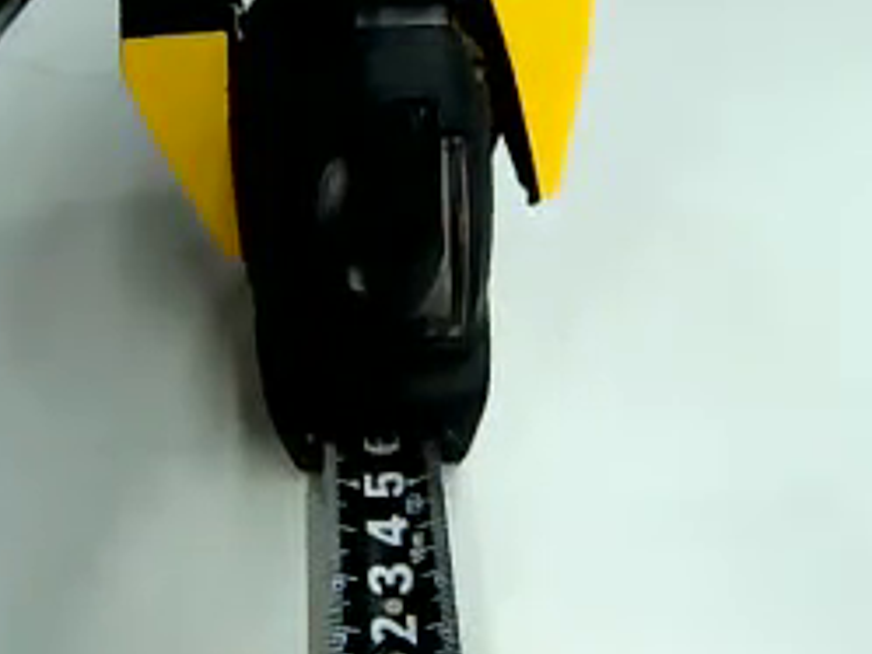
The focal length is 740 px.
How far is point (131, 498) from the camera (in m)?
0.16
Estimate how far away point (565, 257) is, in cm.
20.0
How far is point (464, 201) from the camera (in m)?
0.12
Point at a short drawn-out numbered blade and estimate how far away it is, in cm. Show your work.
Pixel: (386, 645)
Edge pixels: (330, 599), (453, 599)
Apparent size = 453 - 330 = 123 px
Physical size: about 2.2 cm
Depth = focal length * physical size / apparent size = 740 * 2.2 / 123 = 13.2 cm
